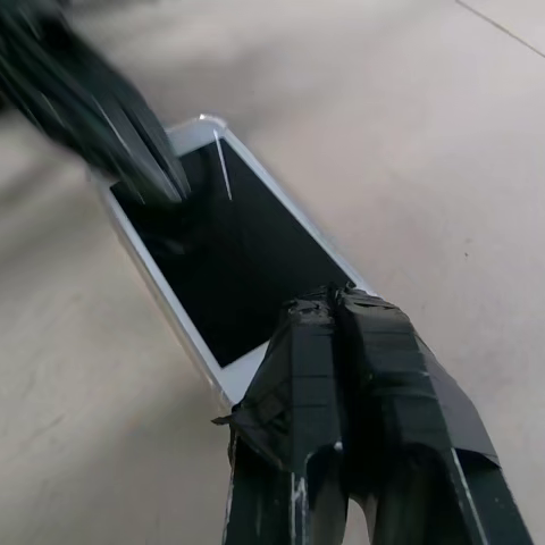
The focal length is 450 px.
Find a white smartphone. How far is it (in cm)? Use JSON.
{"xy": [203, 305], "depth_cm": 14.4}
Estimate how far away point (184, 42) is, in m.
0.217
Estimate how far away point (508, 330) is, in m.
0.148
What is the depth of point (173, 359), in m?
0.140
